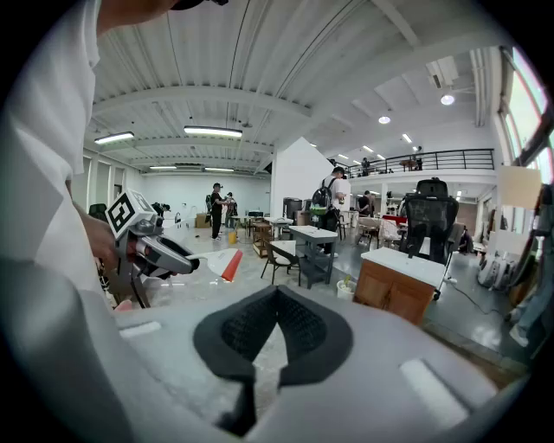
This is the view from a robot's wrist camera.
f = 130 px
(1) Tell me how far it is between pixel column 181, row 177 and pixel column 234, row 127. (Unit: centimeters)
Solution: Somewhere around 377.2 cm.
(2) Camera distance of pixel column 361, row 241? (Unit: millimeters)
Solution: I'd estimate 2922 mm.
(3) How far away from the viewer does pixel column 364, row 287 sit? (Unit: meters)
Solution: Estimated at 0.900 m.
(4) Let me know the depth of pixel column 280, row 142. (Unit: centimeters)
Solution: Approximately 310.8 cm.
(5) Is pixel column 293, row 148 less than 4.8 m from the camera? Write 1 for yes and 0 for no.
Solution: 1
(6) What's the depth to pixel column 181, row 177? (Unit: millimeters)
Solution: Somewhere near 4679 mm.
